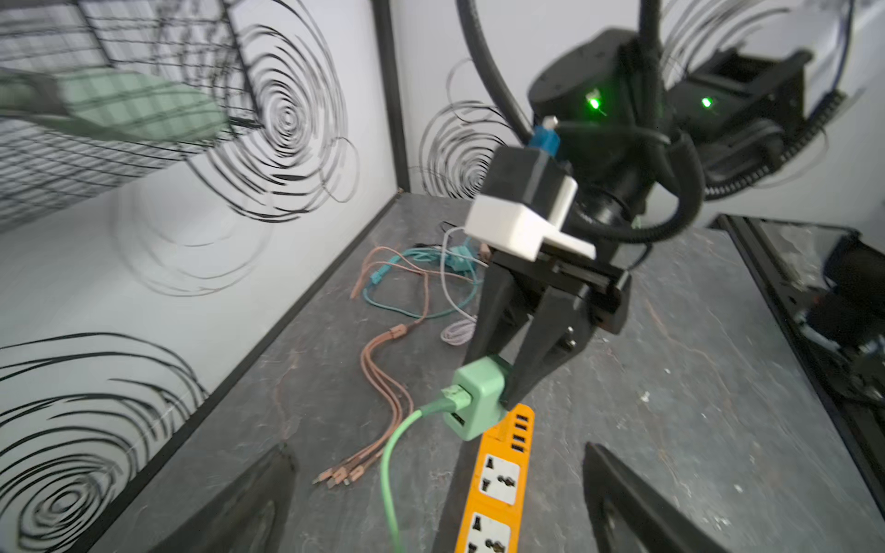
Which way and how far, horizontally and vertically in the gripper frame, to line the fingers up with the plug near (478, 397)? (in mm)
26 to the right, 56 down
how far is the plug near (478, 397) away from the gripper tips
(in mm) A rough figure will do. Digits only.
99
